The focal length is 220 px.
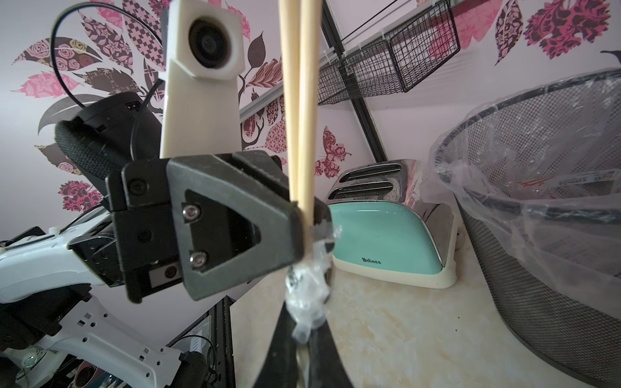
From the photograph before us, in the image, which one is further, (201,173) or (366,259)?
(366,259)

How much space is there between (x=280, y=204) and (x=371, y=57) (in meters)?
0.67

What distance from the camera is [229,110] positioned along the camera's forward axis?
13.3 centimetres

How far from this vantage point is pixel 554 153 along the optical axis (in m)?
0.29

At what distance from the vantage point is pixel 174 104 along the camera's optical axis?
11.7 centimetres

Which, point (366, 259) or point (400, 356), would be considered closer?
point (400, 356)

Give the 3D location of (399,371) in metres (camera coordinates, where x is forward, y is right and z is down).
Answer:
(0.355, 0.158, 0.282)

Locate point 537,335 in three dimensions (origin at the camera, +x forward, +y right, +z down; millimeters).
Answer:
(273, 295, 175)

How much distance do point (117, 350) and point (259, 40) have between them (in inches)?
28.06

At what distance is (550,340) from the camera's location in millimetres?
259

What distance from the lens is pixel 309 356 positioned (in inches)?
2.70

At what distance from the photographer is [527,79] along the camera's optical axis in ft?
1.27

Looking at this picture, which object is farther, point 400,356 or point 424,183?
point 400,356

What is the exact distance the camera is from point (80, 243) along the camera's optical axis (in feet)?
0.69

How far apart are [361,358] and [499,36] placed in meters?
0.59

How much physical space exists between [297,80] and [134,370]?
1.604 feet

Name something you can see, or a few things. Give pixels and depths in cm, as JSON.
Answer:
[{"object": "bin", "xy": [538, 302], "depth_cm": 23.8}]

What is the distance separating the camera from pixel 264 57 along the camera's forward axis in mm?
639
